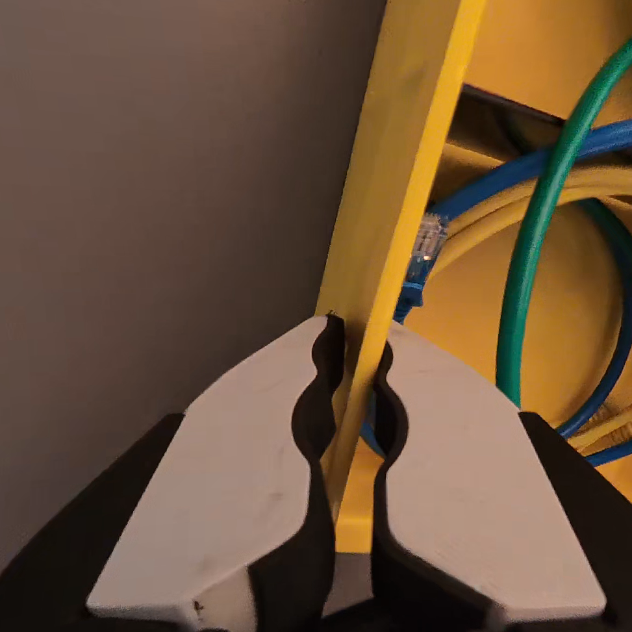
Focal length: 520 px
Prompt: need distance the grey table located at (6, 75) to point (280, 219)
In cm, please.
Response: 9.1 cm

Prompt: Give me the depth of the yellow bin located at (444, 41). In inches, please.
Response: 4.0 in

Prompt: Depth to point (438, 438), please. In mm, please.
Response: 86 mm

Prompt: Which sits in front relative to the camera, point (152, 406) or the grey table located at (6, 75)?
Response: the grey table located at (6, 75)

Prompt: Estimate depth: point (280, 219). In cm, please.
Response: 19.9 cm

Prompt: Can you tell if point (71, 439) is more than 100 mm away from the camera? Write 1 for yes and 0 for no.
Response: 1

